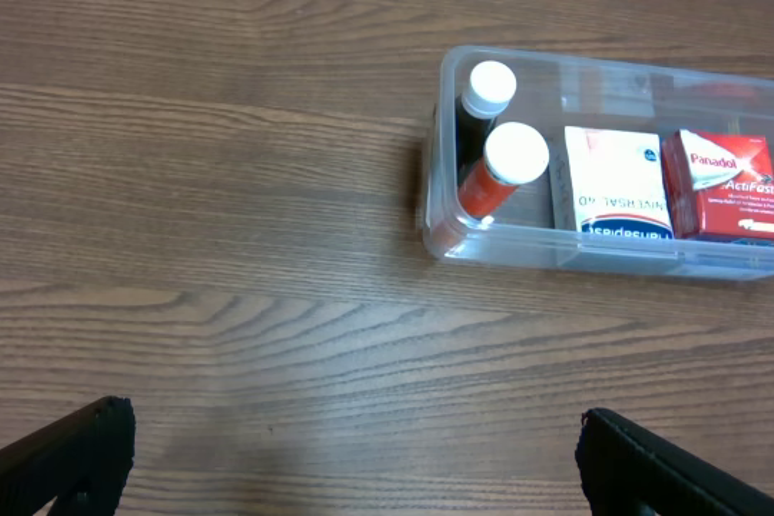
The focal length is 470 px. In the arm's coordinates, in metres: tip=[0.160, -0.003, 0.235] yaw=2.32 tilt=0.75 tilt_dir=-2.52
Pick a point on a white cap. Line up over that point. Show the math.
White cap: at (488, 95)
Spot straight below the gripper: (309, 403)
Offset right in the image ≈ 0.097 m
Offset up in the image ≈ 0.180 m
Image right, in the arm's axes = (cos(yaw), sin(yaw)) = (cos(2.32), sin(2.32)) = (-0.681, 0.732)
Image up, in the arm's axes = (-sin(yaw), cos(yaw)) = (-0.732, -0.681)
Move = offset right × image right + offset up × image up = 0.097 × (-0.681, 0.732) + 0.180 × (-0.732, -0.681) = (-0.198, -0.052) m
Target = tip + move = (0.160, -0.003) + (-0.198, -0.052) = (-0.038, -0.055) m
Distance to move = √((-0.198)² + (-0.052)²) = 0.205 m
Lined up already (within 0.02 m)? 0.205 ≥ 0.02, so no
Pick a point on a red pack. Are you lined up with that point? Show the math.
Red pack: at (723, 192)
Spot straight below the gripper: (309, 403)
Offset right in the image ≈ 0.294 m
Offset up in the image ≈ 0.150 m
Image right, in the arm's axes = (cos(yaw), sin(yaw)) = (cos(2.32), sin(2.32)) = (-0.681, 0.732)
Image up, in the arm's axes = (-sin(yaw), cos(yaw)) = (-0.732, -0.681)
Move = offset right × image right + offset up × image up = 0.294 × (-0.681, 0.732) + 0.150 × (-0.732, -0.681) = (-0.310, 0.113) m
Target = tip + move = (0.160, -0.003) + (-0.310, 0.113) = (-0.150, 0.110) m
Distance to move = √((-0.310)² + 0.113²) = 0.330 m
Lined up (within 0.02 m)? 0.330 ≥ 0.02, so no
